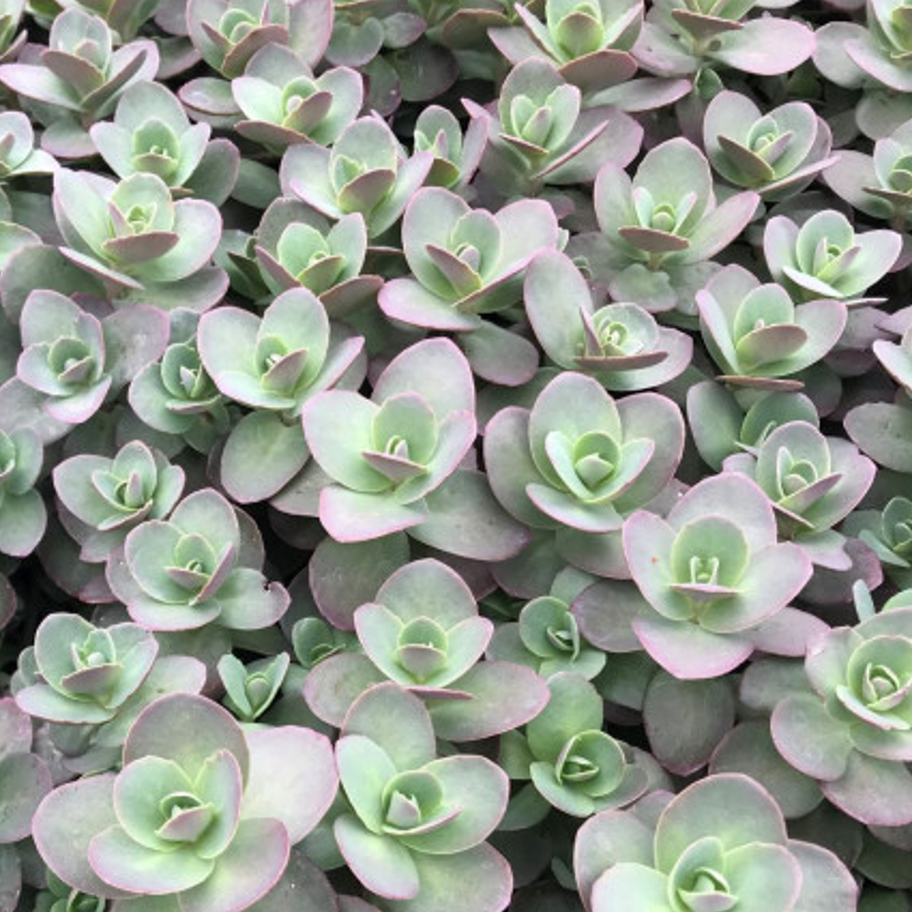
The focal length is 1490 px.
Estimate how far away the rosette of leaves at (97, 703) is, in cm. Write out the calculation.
Endpoints: (70, 772), (200, 660)
Physical span ≈ 2.9 cm
Span in pixels = √((200 − 70)² + (772 − 660)²) = 172 px
Distance = focal length × physical span ÷ span in pixels = 1490 × 2.9 ÷ 172 = 25.1 cm
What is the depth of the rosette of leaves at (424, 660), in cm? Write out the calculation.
Endpoints: (315, 715), (471, 590)
Physical span ≈ 3.3 cm
Span in pixels = √((471 − 315)² + (715 − 590)²) = 200 px
Distance = focal length × physical span ÷ span in pixels = 1490 × 3.3 ÷ 200 = 24.6 cm
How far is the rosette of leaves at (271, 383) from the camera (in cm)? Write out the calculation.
Endpoints: (284, 291), (283, 491)
Physical span ≈ 3.7 cm
Span in pixels = √((284 − 283)² + (491 − 291)²) = 200 px
Distance = focal length × physical span ÷ span in pixels = 1490 × 3.7 ÷ 200 = 27.6 cm
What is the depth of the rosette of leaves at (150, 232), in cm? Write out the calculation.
Endpoints: (58, 230), (222, 230)
Physical span ≈ 3.3 cm
Span in pixels = 222 − 58 = 164 px
Distance = focal length × physical span ÷ span in pixels = 1490 × 3.3 ÷ 164 = 30.0 cm
